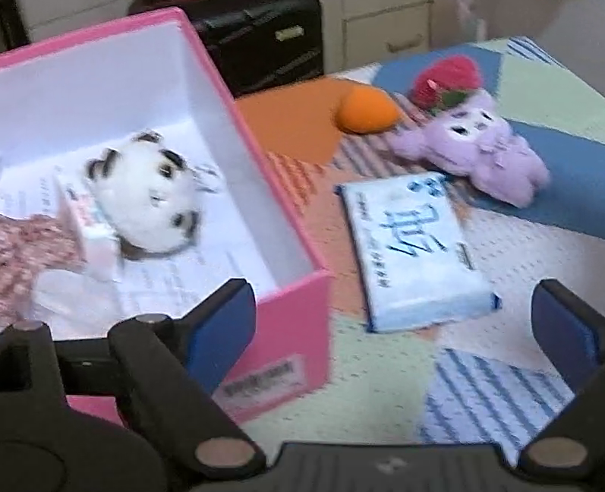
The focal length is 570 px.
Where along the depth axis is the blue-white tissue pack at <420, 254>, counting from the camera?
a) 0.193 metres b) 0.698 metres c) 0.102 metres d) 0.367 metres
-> d) 0.367 metres
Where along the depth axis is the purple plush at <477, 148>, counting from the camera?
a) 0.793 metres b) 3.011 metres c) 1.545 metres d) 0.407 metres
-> d) 0.407 metres
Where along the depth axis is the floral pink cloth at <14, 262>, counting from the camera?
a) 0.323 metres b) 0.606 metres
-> a) 0.323 metres
